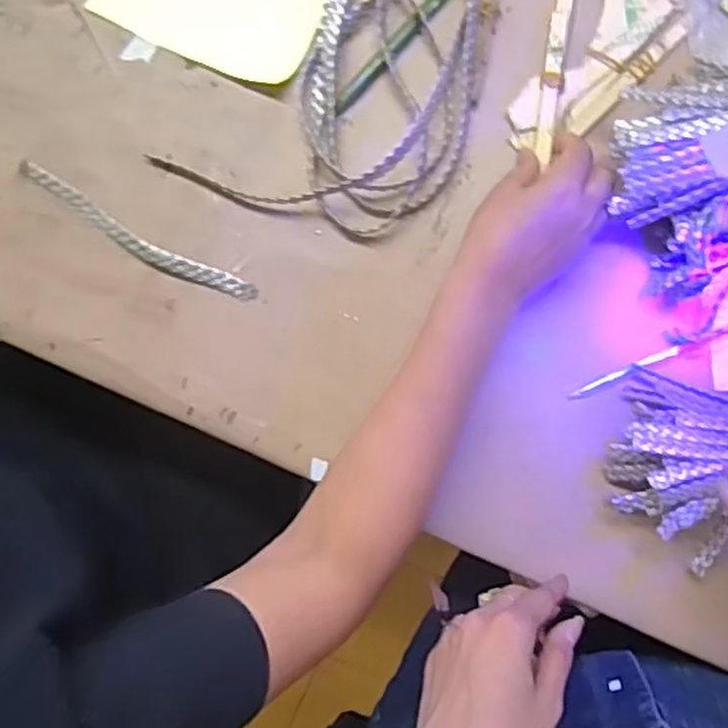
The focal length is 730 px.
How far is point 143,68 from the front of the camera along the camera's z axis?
22.07 inches

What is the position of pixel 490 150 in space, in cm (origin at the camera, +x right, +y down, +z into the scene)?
(9.5, -15.9, 53.0)

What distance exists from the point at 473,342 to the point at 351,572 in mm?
158

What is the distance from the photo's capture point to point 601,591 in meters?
0.53

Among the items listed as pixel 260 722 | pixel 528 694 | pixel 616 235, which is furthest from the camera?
pixel 260 722

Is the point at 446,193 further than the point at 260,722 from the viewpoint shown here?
No

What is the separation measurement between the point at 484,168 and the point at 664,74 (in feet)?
0.50

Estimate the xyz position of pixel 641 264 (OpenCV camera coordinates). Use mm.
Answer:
(206, -74, 514)

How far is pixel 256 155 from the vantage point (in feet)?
1.80

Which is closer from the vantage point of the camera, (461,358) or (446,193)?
(461,358)

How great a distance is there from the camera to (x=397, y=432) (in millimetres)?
455

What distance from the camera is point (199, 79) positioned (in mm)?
557

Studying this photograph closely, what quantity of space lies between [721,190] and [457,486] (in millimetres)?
274

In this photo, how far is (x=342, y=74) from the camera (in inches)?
21.43

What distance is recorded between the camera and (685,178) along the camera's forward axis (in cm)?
43.6

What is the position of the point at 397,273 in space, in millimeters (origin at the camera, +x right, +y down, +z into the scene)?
(27, -68, 540)

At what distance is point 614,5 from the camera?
0.51m

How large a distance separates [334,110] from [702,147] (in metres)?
0.26

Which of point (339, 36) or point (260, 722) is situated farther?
point (260, 722)

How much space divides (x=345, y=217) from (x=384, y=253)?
0.125 feet

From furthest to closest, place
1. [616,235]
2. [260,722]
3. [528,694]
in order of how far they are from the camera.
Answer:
[260,722] > [616,235] > [528,694]

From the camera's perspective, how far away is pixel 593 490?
52.6cm

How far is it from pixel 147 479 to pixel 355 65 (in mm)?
415
